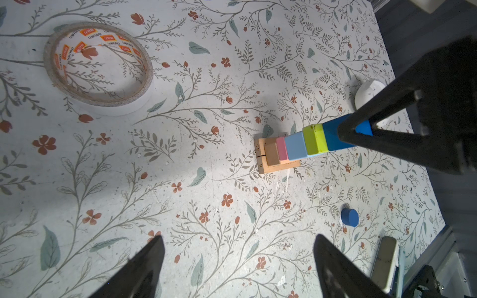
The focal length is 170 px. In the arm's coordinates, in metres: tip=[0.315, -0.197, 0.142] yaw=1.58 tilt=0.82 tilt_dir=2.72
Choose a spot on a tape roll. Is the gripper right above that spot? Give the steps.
Tape roll: at (103, 38)
Going straight down, the gripper lands at: (194, 219)
Offset right in the picture ≈ -0.118 m
Offset up in the picture ≈ 0.189 m
Picture right, in the arm's axes = (cos(yaw), sin(yaw)) = (cos(1.58), sin(1.58)) = (-0.009, 1.000)
Picture up, in the arm's axes = (-sin(yaw), cos(yaw)) = (-1.000, -0.009)
Move = offset right × picture right + offset up × picture up = -0.118 × (-0.009, 1.000) + 0.189 × (-1.000, -0.009) = (-0.188, -0.120) m
Target = tip + move = (0.315, -0.197) + (-0.188, -0.120) = (0.127, -0.317) m
Distance to move = √((-0.188)² + (-0.120)²) = 0.223 m
Lined up (within 0.02 m)? 0.223 ≥ 0.02, so no
